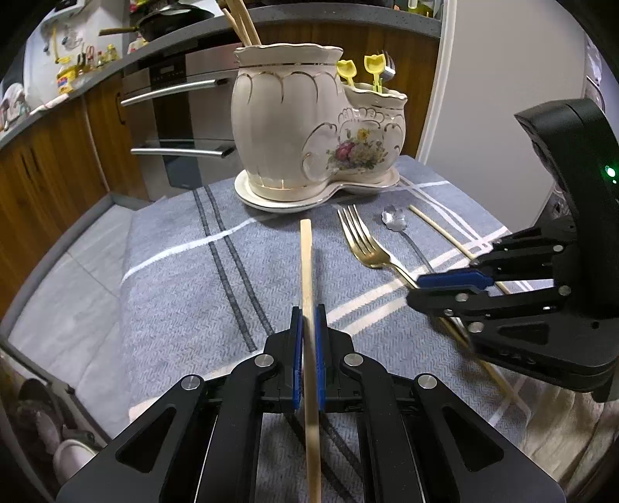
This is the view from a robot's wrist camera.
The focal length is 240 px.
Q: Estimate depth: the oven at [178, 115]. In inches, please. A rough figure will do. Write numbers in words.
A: Twenty-three inches.
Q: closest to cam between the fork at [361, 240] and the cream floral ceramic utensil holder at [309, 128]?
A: The cream floral ceramic utensil holder.
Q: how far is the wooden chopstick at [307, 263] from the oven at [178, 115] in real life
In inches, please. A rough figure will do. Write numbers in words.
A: Twenty-nine inches.
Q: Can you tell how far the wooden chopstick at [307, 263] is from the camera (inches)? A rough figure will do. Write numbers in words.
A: Six inches.
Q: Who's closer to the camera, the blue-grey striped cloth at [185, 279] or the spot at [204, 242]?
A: The blue-grey striped cloth at [185, 279].
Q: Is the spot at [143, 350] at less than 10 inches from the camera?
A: Yes.
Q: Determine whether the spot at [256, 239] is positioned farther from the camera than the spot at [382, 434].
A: Yes.
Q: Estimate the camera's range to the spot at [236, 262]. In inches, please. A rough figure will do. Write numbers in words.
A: Seven inches.
